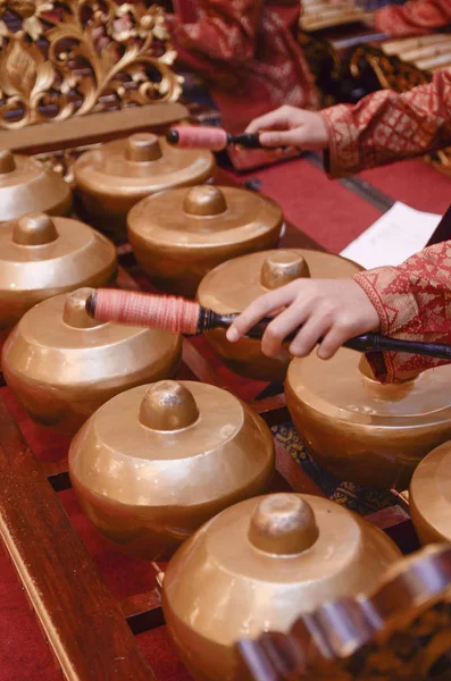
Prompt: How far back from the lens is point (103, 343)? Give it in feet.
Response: About 4.4 ft

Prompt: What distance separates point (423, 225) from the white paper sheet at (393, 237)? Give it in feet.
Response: About 0.2 ft

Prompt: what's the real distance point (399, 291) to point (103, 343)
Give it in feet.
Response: About 1.0 ft

